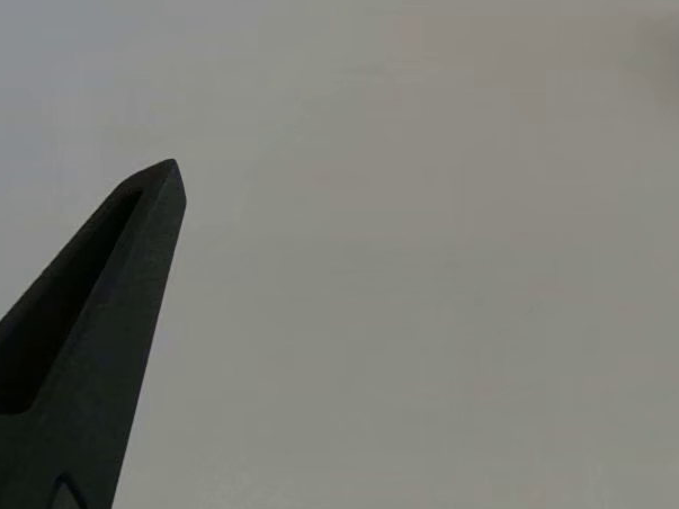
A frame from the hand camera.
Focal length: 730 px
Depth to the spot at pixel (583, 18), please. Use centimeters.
Around 34.8 centimeters.
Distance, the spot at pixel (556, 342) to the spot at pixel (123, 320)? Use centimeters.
Around 15.0 centimeters.
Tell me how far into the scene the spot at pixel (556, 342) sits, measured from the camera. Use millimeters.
Around 213 millimeters.
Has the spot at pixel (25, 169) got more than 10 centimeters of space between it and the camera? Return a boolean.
True
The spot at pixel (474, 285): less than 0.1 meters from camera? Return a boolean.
False
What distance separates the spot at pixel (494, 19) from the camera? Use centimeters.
Around 35.0 centimeters.
